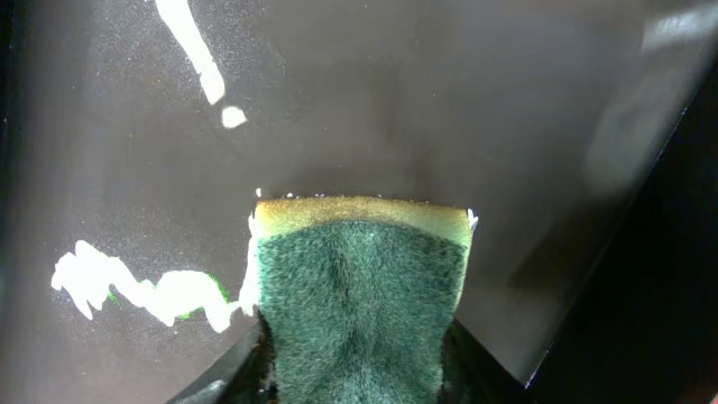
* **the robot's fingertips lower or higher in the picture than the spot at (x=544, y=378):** Higher.
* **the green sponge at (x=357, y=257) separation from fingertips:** 2.4 cm.
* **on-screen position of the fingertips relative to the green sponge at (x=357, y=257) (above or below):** Below.
